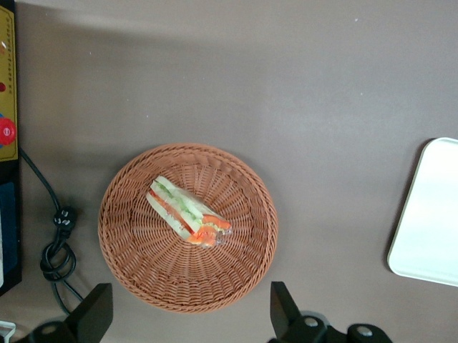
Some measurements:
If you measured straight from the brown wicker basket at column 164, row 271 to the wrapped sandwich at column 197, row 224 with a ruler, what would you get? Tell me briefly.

18.7 centimetres or so.

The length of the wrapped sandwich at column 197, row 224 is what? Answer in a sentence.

That's around 15.8 centimetres.

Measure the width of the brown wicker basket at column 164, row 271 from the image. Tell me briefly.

Roughly 29.3 centimetres.

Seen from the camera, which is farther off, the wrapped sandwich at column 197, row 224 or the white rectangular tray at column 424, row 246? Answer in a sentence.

The white rectangular tray is further away.

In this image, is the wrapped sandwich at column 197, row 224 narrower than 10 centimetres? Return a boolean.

True

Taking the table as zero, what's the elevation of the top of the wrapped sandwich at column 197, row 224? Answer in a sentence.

Its top is 12.9 centimetres up.

